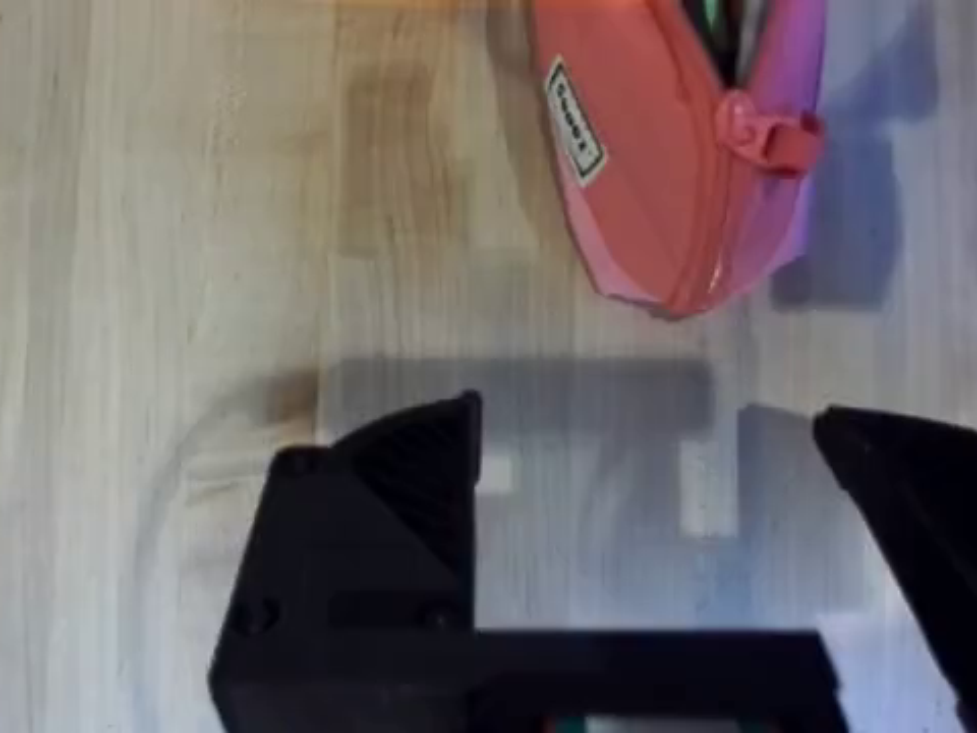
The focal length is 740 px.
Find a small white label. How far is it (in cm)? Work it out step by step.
Location: (583, 145)
Opposite edges: (549, 73), (595, 173)
Size in pixels = √((595 − 549)² + (173 − 73)²) = 110 px
Real size ≈ 3.7 cm
Distance = focal length × real size / size in pixels = 740 × 3.7 / 110 = 24.9 cm
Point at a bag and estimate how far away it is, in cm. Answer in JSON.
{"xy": [686, 151], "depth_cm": 19.5}
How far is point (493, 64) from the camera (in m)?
0.28
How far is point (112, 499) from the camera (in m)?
0.26
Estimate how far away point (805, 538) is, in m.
0.26
